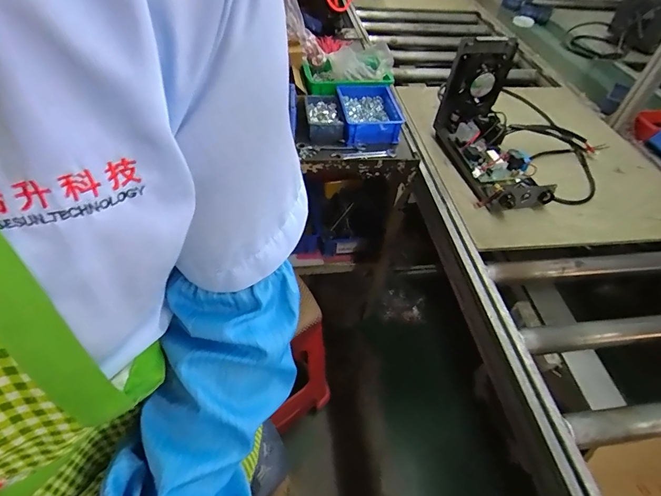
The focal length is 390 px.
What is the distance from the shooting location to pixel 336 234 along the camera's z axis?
1.236 metres

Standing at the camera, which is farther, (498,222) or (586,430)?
(498,222)

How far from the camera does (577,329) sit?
2.227 feet

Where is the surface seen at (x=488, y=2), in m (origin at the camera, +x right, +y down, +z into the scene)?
(0.807, -1.255, 1.984)

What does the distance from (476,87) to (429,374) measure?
3.501 feet

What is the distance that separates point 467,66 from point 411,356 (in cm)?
110.4

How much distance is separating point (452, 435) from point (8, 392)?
5.128ft

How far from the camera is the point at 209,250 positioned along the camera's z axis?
243 millimetres

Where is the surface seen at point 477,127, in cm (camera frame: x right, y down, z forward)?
(36.8, -30.2, 97.3)

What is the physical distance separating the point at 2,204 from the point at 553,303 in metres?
1.105

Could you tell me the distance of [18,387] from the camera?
0.541 feet

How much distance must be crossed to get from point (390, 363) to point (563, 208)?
3.328ft

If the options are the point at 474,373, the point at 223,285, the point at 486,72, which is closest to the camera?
the point at 223,285

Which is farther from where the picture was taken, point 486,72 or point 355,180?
point 355,180

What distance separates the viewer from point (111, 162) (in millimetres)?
144

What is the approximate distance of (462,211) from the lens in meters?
0.865

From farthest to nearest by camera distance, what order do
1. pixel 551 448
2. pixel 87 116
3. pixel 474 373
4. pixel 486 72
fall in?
pixel 474 373, pixel 486 72, pixel 551 448, pixel 87 116

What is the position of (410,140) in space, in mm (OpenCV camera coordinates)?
(220, -295, 1067)

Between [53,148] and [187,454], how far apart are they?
0.771 ft

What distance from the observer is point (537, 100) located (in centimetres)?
122.2

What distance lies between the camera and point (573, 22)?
1928 millimetres

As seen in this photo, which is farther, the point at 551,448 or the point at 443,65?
the point at 443,65

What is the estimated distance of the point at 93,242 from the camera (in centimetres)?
15.3
